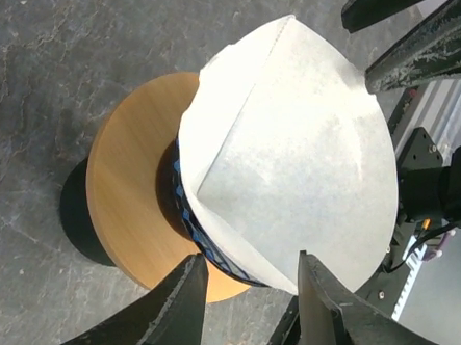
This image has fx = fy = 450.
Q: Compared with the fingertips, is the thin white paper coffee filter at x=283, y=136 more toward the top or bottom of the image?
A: top
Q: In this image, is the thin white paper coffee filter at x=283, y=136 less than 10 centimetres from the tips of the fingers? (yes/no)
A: yes
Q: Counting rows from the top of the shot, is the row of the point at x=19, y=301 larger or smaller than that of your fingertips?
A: larger
